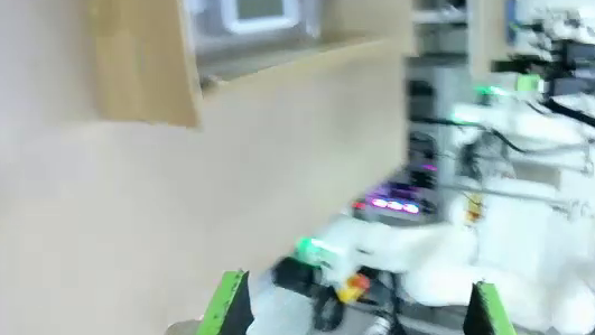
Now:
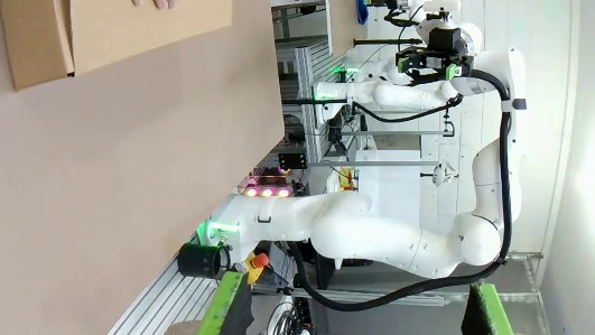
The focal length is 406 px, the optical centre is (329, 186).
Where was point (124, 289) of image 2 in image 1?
[199, 299]
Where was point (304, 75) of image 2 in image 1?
[442, 95]
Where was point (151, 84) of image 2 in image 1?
[253, 111]
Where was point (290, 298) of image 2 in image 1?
[385, 321]
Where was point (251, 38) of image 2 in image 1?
[375, 63]
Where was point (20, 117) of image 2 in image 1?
[109, 141]
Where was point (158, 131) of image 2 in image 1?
[257, 157]
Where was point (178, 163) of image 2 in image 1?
[276, 187]
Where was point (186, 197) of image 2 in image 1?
[281, 220]
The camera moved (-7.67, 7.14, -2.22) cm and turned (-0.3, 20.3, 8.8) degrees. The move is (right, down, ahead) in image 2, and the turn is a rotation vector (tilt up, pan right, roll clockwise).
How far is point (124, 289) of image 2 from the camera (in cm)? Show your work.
Match in image 1: (199, 299)
Lens distortion: too large to triangulate
Depth ≈ 52.3 cm
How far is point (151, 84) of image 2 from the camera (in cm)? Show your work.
Match in image 1: (253, 111)
Lens distortion: too large to triangulate
Depth ≈ 57.3 cm
